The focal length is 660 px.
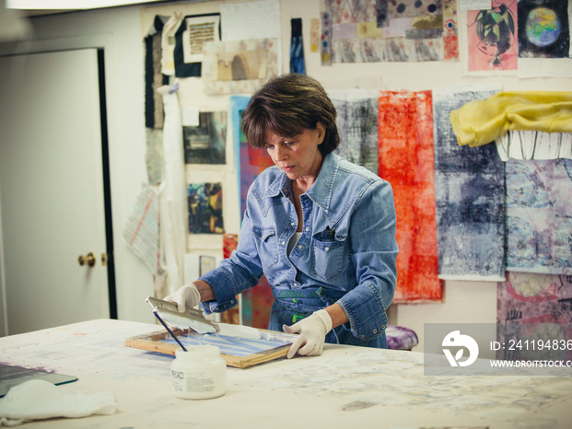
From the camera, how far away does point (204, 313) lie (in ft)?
7.56

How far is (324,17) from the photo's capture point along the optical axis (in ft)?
11.0

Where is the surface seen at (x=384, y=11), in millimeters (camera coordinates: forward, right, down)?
(3223, 480, -990)

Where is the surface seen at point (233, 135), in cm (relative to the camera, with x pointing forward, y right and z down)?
(360, -29, -43)

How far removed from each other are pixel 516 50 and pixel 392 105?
61 cm

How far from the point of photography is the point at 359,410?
1.38 metres

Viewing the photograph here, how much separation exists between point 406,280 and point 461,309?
29 centimetres

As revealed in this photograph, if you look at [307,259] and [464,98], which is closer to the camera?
[307,259]

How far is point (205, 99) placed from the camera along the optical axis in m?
3.70

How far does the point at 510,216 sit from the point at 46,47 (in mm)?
2943

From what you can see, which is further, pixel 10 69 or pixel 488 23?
pixel 10 69

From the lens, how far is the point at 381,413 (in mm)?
1355

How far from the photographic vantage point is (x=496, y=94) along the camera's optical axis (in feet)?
9.89

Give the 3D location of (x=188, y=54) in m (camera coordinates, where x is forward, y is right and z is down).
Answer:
(3.72, -0.55, -0.90)

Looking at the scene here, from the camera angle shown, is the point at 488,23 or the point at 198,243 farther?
the point at 198,243

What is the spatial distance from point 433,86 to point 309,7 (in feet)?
2.54

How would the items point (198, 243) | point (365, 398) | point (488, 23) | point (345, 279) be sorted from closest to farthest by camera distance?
1. point (365, 398)
2. point (345, 279)
3. point (488, 23)
4. point (198, 243)

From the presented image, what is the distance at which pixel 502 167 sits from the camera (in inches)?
119

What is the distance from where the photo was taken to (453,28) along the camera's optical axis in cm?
310

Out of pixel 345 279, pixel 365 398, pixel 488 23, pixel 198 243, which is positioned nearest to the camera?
pixel 365 398

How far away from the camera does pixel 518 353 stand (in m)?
3.10

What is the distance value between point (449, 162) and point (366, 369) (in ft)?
5.46

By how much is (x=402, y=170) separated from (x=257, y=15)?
1.16m
